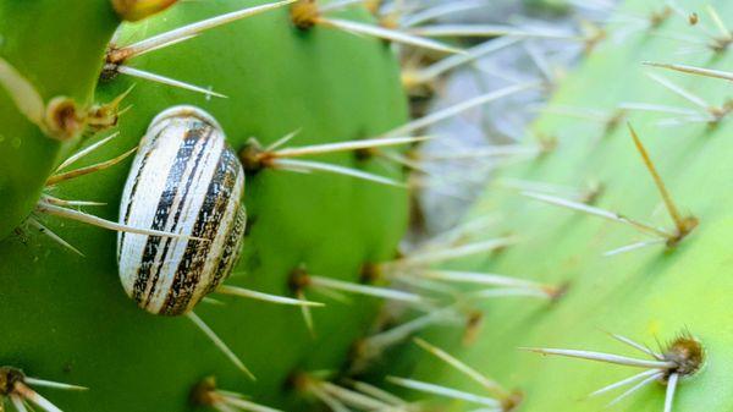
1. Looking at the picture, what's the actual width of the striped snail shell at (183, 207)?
about 1.0 cm
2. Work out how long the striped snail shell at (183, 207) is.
about 1.7 cm
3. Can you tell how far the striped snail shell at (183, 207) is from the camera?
about 11.4 cm
